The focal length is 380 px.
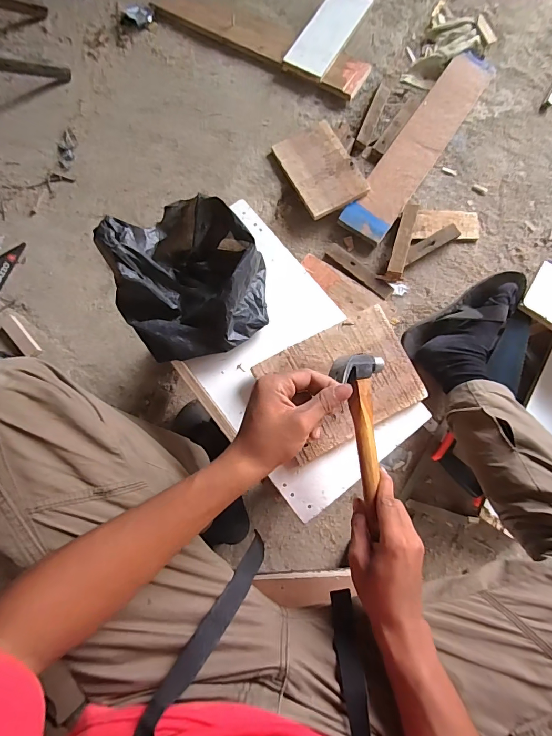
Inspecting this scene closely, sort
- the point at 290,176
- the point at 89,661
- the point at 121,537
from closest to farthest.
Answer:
the point at 121,537
the point at 89,661
the point at 290,176

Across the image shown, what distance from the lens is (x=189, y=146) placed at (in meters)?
0.87

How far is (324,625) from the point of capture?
0.43 m

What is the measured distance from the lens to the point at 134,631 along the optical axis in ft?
1.22

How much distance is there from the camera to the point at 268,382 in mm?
360

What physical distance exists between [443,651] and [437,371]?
45.7cm

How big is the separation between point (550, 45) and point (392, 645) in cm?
134.7

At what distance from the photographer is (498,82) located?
0.92 metres

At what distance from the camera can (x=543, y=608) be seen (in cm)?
40.4

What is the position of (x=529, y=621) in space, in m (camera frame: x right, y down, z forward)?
(0.271, 0.271, 0.405)

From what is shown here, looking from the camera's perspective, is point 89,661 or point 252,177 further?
point 252,177

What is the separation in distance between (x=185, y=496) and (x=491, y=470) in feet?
1.58

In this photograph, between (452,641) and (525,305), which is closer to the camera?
(452,641)

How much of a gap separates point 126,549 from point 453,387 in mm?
601

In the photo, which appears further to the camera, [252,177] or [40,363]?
[252,177]

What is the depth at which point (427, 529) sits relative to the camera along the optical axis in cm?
71.8

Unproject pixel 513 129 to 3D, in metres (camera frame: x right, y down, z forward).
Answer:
(0.566, -0.569, 0.904)

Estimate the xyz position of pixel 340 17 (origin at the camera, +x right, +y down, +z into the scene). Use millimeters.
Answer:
(153, -827, 893)

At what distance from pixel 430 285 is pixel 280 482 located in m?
0.57

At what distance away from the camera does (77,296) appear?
2.613 feet

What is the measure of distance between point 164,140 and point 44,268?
0.40 m

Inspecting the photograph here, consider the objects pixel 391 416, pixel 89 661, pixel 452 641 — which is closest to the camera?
pixel 89 661

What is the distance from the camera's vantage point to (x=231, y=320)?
48.9 centimetres
